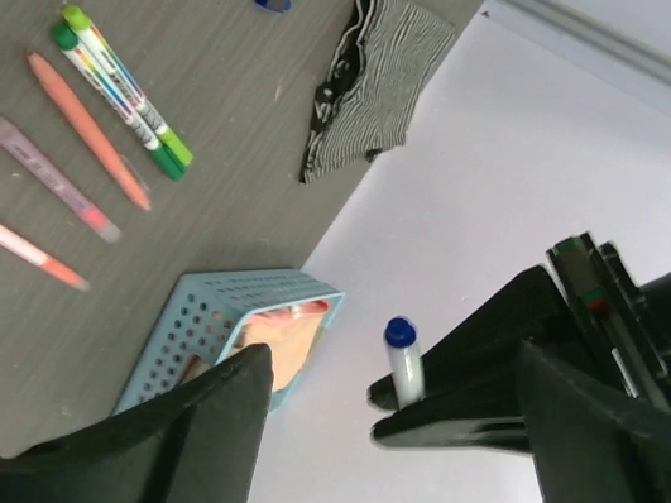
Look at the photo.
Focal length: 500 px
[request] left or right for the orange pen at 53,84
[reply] left
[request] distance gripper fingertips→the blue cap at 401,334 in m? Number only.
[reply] 0.006
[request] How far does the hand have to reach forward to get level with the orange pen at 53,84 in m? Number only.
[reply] 0.163
